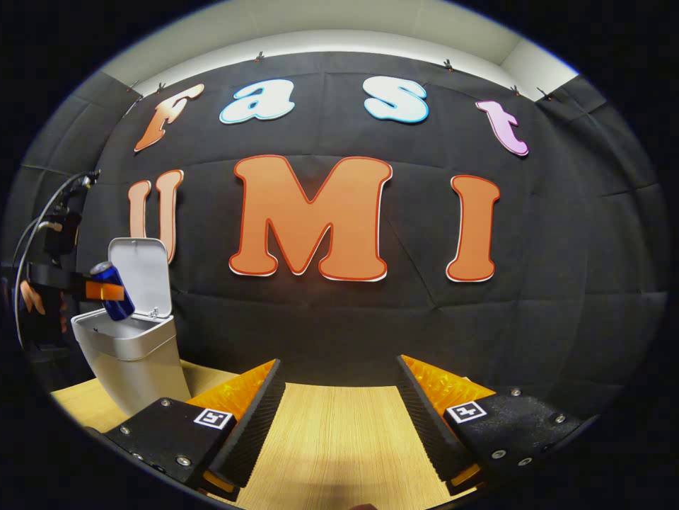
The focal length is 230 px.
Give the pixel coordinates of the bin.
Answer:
(131, 358)

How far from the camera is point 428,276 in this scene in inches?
20.11

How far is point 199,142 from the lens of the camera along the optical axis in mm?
496

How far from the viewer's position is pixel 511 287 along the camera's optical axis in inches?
20.30

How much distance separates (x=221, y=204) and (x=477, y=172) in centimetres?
68.1

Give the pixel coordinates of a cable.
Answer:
[34,231]

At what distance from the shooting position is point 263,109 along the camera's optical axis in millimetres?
503

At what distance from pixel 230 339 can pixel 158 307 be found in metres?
0.223

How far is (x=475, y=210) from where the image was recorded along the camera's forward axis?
0.500 meters

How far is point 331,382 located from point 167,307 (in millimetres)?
496

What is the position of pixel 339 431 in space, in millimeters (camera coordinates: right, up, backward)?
(6, -452, -365)

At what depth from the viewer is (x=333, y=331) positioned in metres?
0.526

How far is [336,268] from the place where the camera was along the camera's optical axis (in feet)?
1.647

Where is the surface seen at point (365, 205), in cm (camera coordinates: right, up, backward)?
(5.8, 12.5, -49.4)

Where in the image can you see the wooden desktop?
[331,447]

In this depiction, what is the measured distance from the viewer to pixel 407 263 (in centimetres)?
50.8

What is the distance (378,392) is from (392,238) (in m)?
0.503
